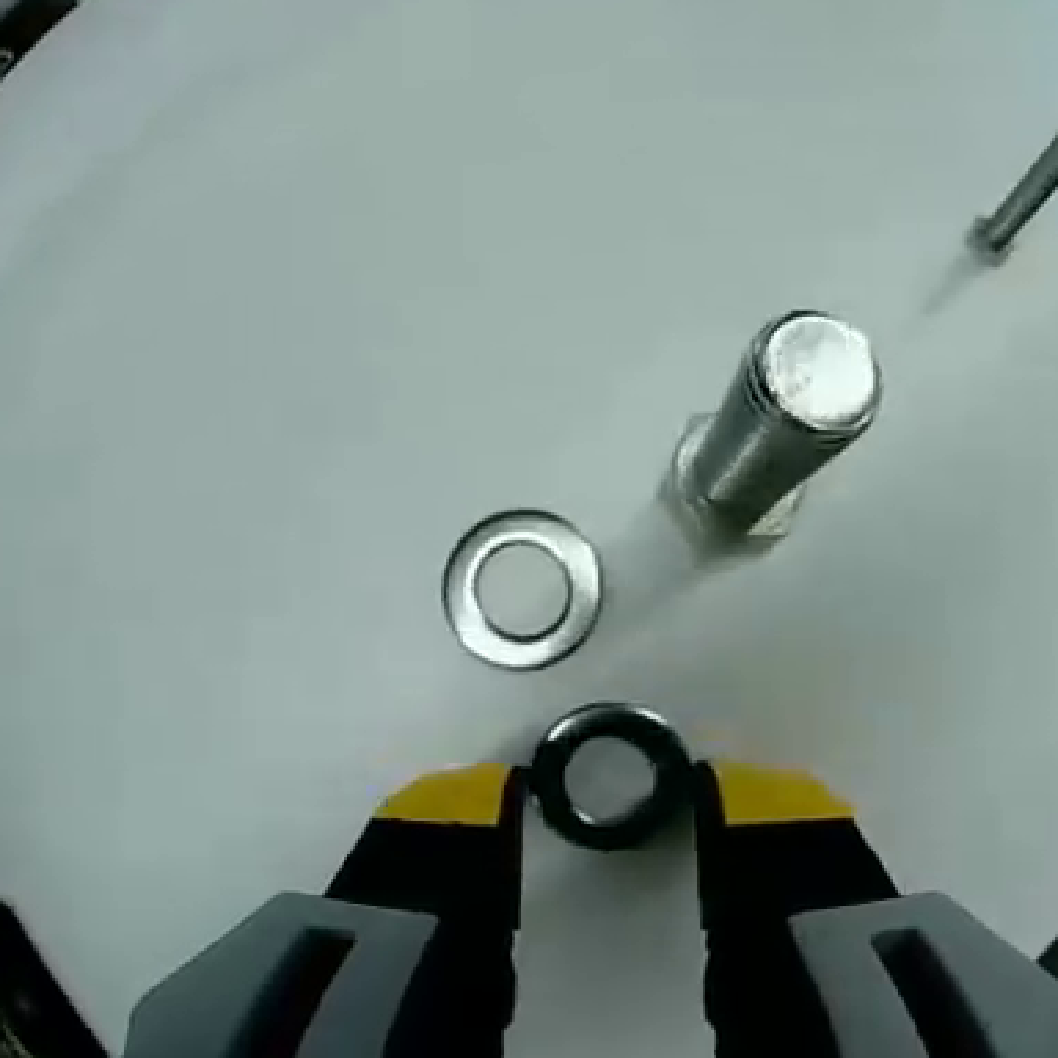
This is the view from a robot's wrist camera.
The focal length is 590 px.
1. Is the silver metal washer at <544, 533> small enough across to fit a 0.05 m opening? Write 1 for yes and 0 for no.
1
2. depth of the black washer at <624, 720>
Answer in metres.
0.126 m
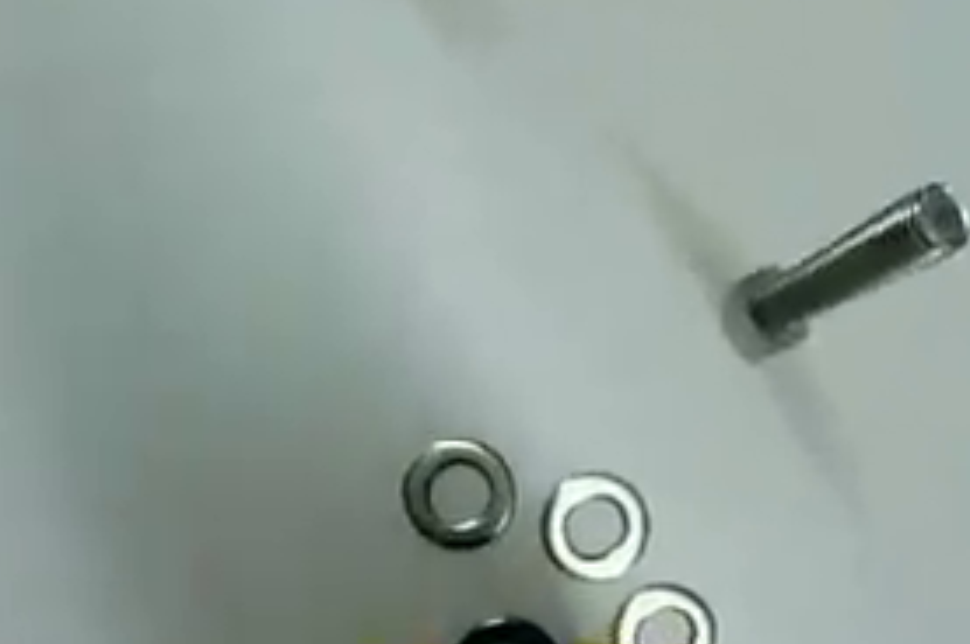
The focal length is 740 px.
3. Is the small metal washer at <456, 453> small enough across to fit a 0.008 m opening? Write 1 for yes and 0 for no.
0
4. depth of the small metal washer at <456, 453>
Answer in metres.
0.131 m
